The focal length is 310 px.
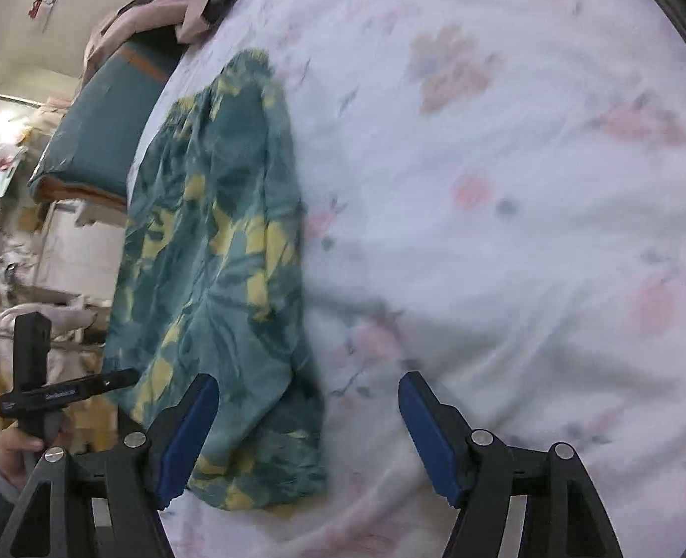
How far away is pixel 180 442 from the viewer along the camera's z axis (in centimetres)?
7.2

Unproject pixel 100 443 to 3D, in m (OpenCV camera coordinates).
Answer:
(-1.206, 0.821, 1.035)

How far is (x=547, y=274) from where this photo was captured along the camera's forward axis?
11.7 centimetres

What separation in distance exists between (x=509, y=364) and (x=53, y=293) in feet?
8.79

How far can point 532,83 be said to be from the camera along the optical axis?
0.417ft

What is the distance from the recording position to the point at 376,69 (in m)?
0.20

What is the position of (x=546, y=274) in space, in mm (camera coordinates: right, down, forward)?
(92, -4, 117)

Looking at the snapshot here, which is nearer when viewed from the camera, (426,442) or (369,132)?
(426,442)

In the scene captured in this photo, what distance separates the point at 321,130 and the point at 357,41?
110 mm

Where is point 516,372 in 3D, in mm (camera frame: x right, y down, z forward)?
(78, 39, 117)

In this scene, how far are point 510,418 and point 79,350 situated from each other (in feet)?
5.57

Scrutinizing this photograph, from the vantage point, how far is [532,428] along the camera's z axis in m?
0.10

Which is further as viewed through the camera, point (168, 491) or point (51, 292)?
point (51, 292)

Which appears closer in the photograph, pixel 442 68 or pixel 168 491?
pixel 168 491

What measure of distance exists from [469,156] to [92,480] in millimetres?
208

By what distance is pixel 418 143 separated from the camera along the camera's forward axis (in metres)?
0.17

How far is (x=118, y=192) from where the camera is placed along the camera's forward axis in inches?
17.35

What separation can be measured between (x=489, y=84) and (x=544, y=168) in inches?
2.67

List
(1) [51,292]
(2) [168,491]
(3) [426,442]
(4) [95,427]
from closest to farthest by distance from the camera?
(2) [168,491]
(3) [426,442]
(4) [95,427]
(1) [51,292]

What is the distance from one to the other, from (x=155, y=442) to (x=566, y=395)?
154 mm

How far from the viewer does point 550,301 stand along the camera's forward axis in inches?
4.50

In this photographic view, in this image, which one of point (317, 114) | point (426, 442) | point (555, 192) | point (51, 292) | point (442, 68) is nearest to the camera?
point (426, 442)

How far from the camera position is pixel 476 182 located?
14.6cm
